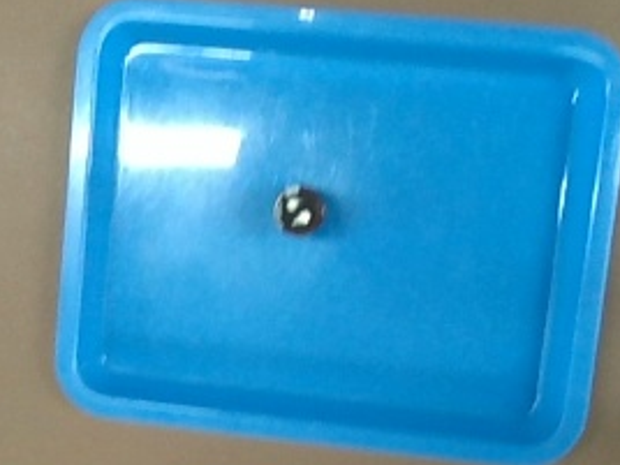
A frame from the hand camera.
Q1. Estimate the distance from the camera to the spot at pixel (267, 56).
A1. 58.2 centimetres

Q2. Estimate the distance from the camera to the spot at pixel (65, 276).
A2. 56.7 centimetres

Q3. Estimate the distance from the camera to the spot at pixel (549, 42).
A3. 54.8 centimetres

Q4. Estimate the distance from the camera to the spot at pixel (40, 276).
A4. 59.4 centimetres

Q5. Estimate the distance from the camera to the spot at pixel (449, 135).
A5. 58.0 centimetres

